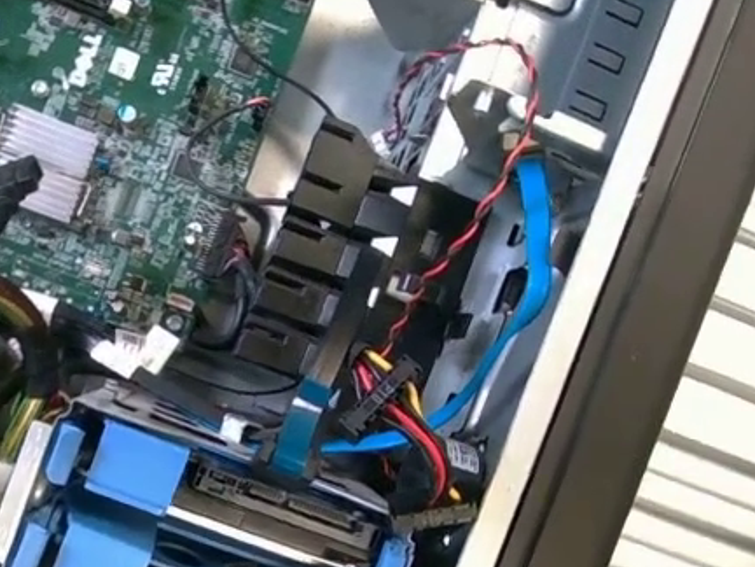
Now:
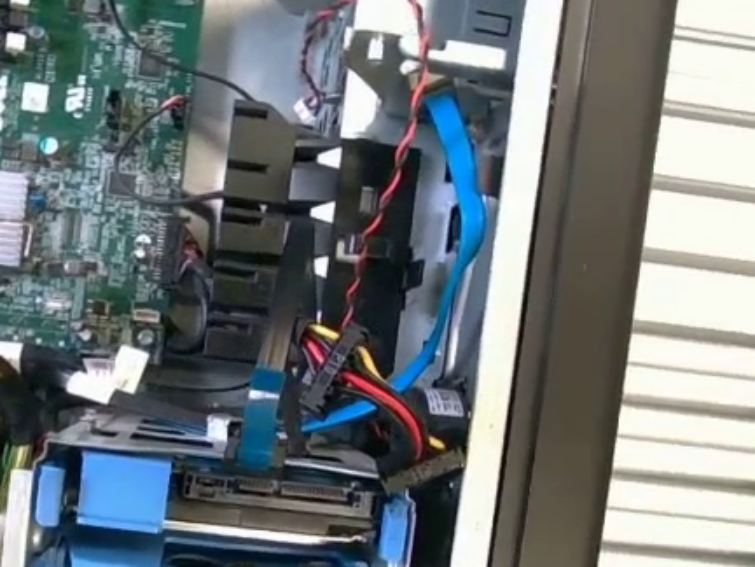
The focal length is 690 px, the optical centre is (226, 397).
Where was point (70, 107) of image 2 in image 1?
[156, 82]
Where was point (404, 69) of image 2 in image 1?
[503, 127]
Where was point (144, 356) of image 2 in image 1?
[174, 340]
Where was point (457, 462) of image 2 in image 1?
[468, 516]
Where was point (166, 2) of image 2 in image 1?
[274, 5]
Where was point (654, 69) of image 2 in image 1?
[740, 193]
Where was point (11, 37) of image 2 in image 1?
[117, 0]
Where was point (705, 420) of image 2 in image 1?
[686, 534]
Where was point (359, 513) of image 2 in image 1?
[358, 543]
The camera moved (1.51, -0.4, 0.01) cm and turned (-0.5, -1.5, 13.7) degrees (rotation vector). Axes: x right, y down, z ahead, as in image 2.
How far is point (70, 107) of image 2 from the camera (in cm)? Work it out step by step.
Same point in image 1: (156, 82)
Lens distortion: small
With the camera's turn undone = (156, 82) rotated by (0.5, 1.5, -13.7) degrees = (101, 99)
Parallax in x = 101 - 70 = 31 px
Pixels from centre = 101 - 226 = -125 px
Depth = (focal length * move right - pixels from centre * move ahead) / parallax = (690 * 1.51 - (-125) * 0.01) / 31 = (1041.9 - (-1.25)) / 31 = 1043.15 / 31 = 33.7 cm
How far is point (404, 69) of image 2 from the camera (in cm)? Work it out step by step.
Same point in image 1: (503, 127)
Lens distortion: small
With the camera's turn undone = (503, 127) rotated by (0.5, 1.5, -13.7) degrees = (451, 56)
Parallax in x = 451 - 404 = 47 px
Pixels from centre = 451 - 226 = 225 px
Depth = (focal length * move right - pixels from centre * move ahead) / parallax = (690 * 1.51 - 225 * 0.01) / 47 = (1041.9 - 2.25) / 47 = 1039.65 / 47 = 22.1 cm
